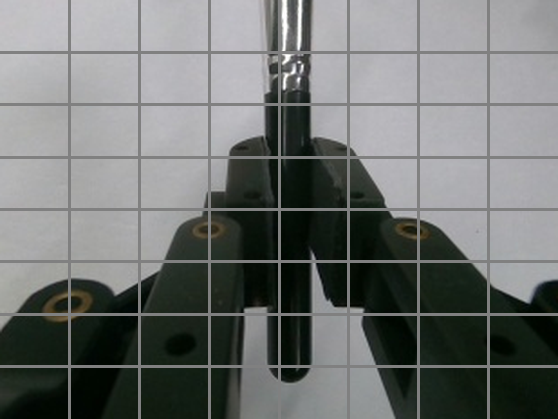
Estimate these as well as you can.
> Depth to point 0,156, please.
around 16.2 centimetres
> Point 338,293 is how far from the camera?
around 8.9 centimetres
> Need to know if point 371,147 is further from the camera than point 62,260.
yes
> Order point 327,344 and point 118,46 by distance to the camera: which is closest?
point 327,344
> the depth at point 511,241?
around 19.5 centimetres
